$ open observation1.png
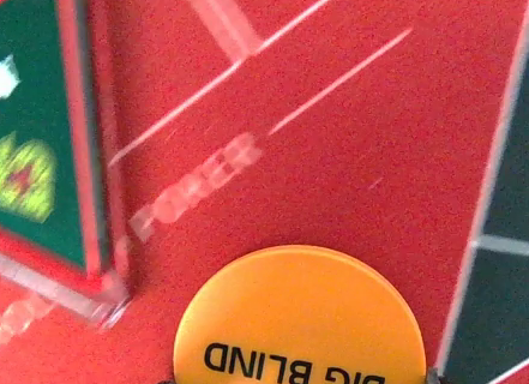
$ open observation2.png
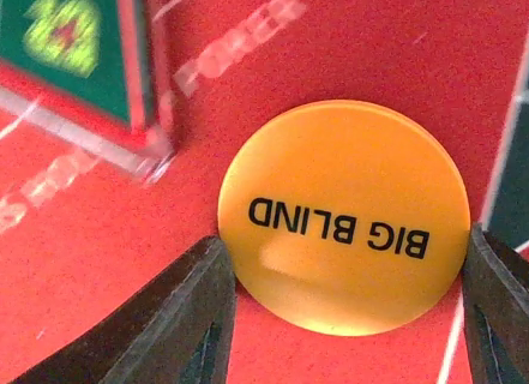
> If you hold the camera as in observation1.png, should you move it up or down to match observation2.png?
down
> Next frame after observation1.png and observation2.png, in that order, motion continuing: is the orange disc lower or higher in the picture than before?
higher
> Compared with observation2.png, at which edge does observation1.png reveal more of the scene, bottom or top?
top
